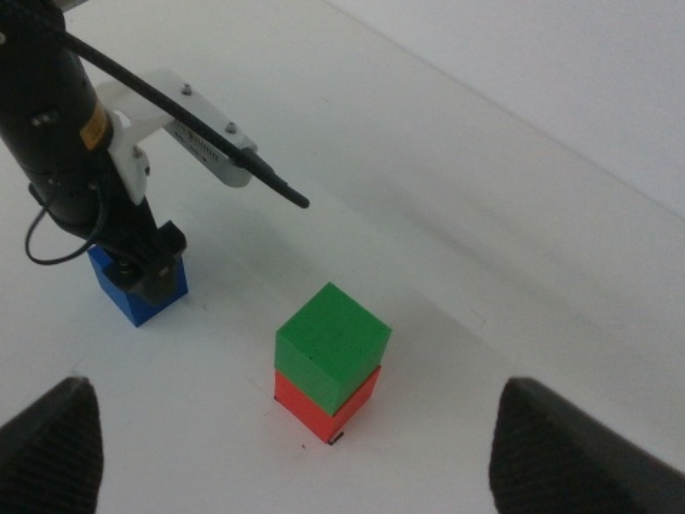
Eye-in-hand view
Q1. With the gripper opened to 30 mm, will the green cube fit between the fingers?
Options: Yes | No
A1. No

